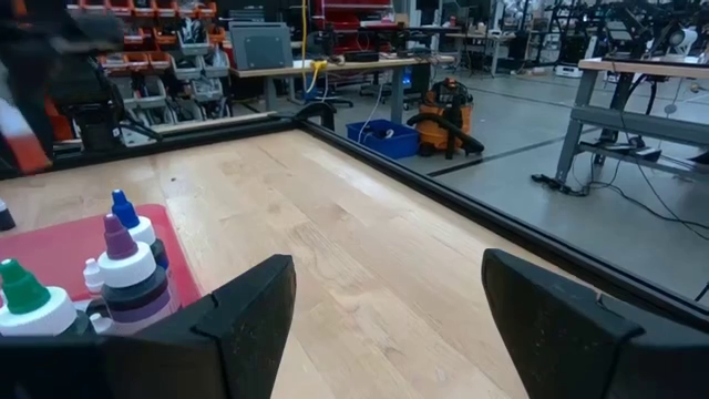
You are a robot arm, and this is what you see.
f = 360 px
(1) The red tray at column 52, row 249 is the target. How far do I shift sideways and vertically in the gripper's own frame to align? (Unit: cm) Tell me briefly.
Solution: Move 32.8 cm to the left and 12.2 cm down.
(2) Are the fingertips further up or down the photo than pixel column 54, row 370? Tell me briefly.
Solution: The fingertips are further up in the photo.
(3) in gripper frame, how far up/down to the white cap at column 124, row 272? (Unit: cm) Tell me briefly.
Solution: The gripper should go 5.9 cm down.
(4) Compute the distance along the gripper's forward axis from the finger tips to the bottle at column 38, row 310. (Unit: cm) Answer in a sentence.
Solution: The along-axis distance from the fingertips to the bottle at column 38, row 310 works out to 5.0 cm.
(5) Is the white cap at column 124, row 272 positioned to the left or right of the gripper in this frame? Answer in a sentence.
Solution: Measured against the claw, the white cap at column 124, row 272 lies left.
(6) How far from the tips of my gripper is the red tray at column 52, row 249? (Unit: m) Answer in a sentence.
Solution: The red tray at column 52, row 249 is located 0.419 m from the end effector's fingertips.
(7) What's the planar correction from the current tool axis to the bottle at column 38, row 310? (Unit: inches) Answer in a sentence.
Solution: It's 6.7 in to the left and 2.3 in down in the gripper's frame.
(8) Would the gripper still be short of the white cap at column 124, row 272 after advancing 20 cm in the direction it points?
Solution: No
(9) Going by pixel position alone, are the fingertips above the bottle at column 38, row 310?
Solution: Yes.
